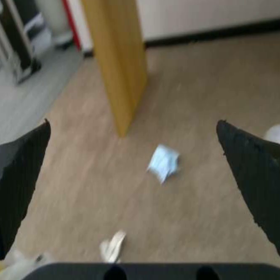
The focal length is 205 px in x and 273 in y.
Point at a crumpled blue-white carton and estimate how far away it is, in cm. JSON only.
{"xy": [164, 167], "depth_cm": 67.3}
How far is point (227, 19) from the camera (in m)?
1.04
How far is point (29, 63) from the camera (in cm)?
163.0
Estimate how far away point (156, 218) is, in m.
0.60
